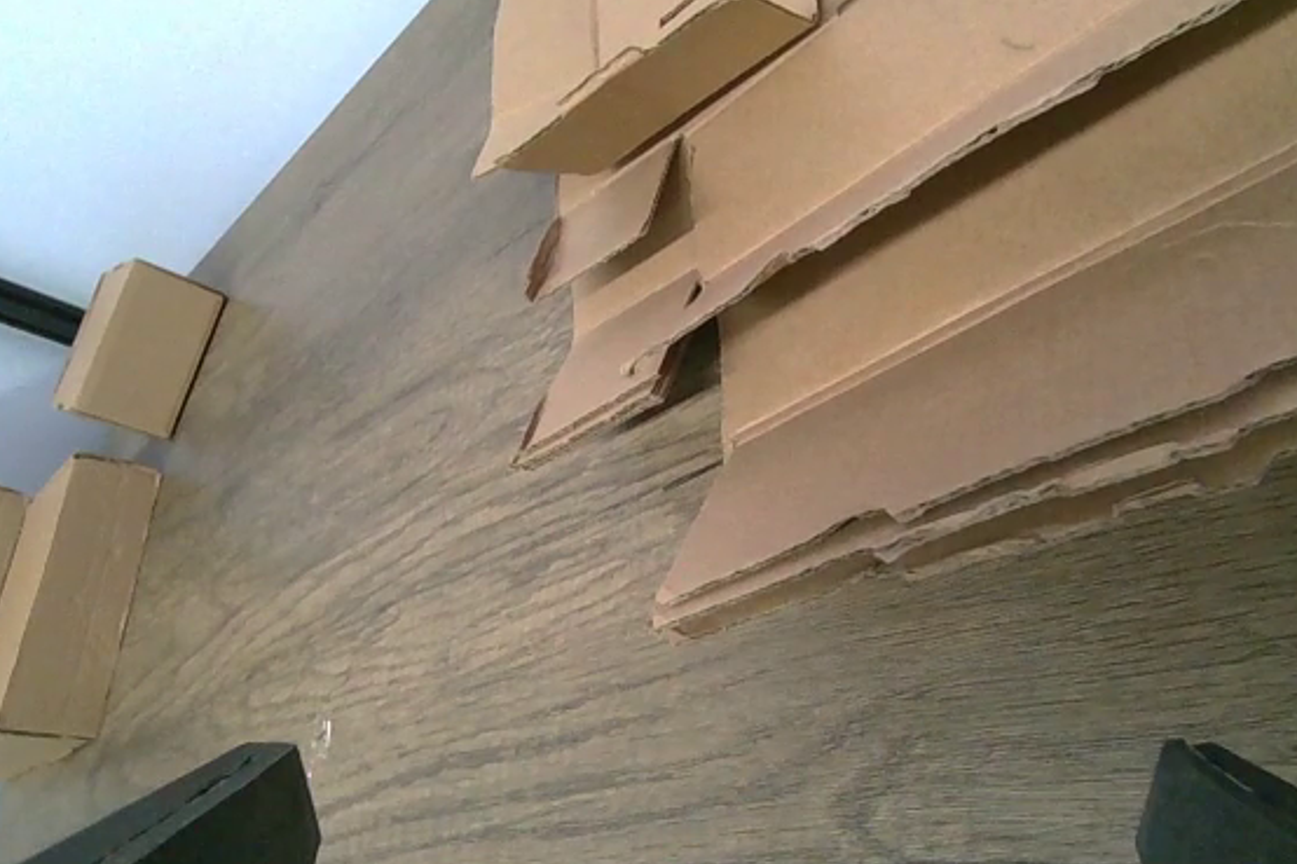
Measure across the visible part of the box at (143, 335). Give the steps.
Real span ≈ 11.0 cm
Edge pixels: (110, 422), (169, 271)
Span in the image = √((169 − 110)² + (422 − 271)²) = 162 px
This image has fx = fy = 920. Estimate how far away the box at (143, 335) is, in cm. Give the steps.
Depth = focal length × real span / span in the image = 920 × 11.0 / 162 = 62.5 cm
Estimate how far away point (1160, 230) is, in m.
0.171
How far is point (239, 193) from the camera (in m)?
0.726
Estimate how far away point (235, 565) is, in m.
0.477
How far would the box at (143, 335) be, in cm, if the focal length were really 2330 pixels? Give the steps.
Depth = focal length × real span / span in the image = 2330 × 11.0 / 162 = 158.2 cm
